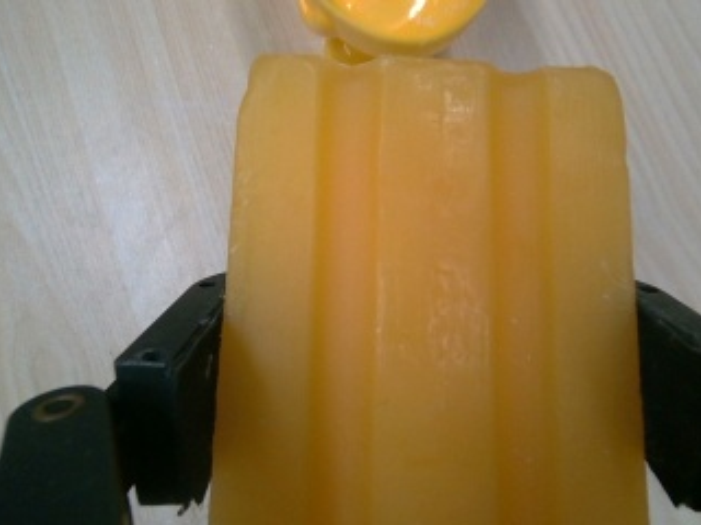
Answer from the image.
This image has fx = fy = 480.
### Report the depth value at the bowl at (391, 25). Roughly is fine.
13 centimetres

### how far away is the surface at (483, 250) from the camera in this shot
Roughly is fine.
8 centimetres

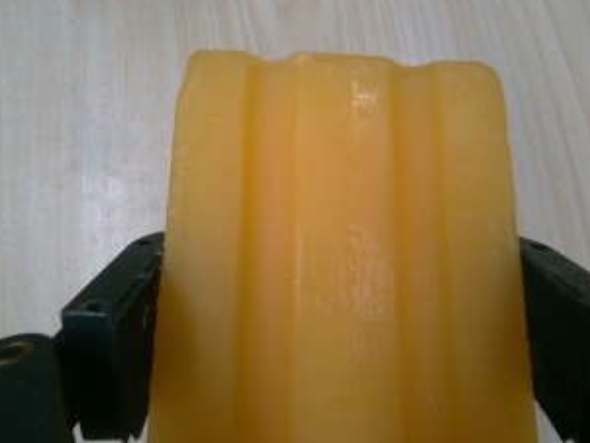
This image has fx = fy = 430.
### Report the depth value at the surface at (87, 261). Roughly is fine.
18 centimetres

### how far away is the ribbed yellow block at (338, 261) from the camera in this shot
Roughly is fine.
8 centimetres

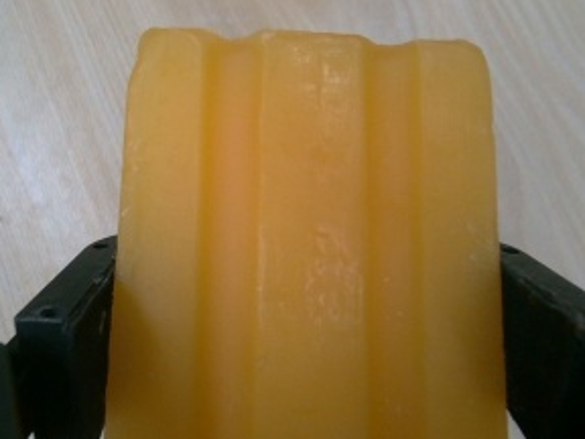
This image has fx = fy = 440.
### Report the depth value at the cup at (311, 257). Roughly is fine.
8 centimetres

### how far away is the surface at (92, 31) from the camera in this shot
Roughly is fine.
16 centimetres

